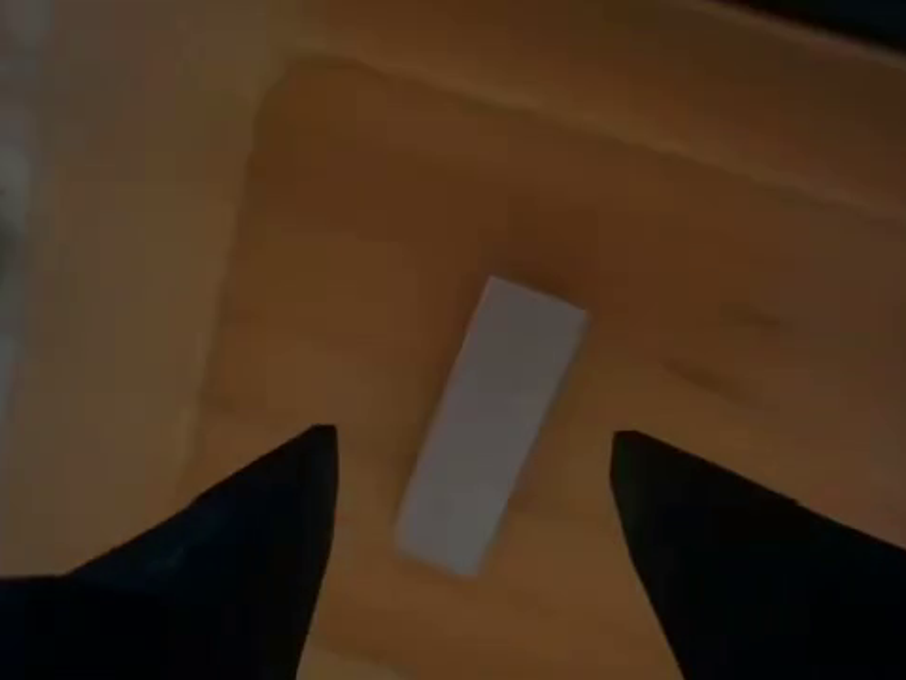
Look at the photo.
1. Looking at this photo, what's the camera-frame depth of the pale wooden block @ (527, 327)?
around 14.8 centimetres
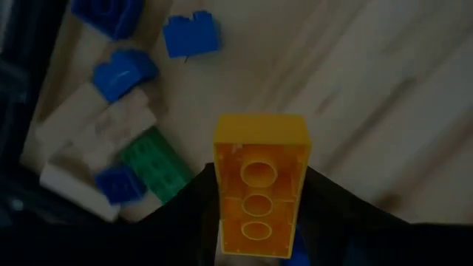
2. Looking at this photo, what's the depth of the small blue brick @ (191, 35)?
around 14.6 centimetres
